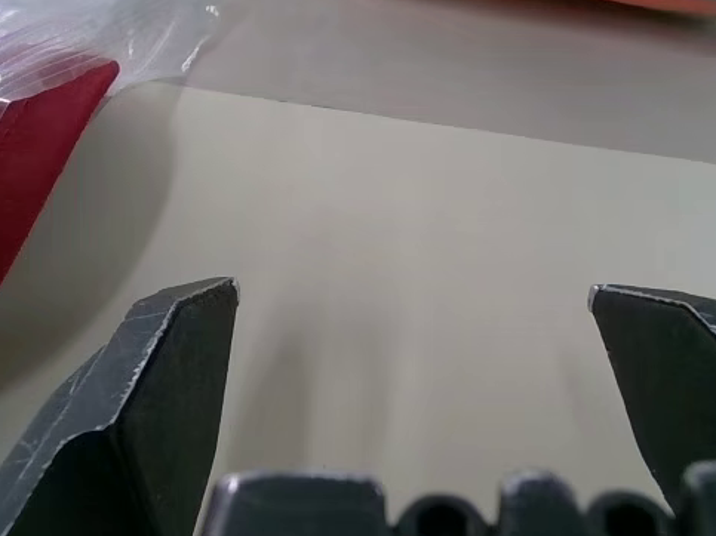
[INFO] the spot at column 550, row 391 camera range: 11.6 cm
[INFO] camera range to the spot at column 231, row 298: 11.4 cm
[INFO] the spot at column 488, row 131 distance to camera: 17.6 cm
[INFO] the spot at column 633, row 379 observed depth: 9.0 cm
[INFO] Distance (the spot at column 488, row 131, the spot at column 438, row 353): 8.3 cm
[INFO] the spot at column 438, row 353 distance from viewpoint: 12.3 cm
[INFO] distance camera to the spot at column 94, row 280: 12.4 cm
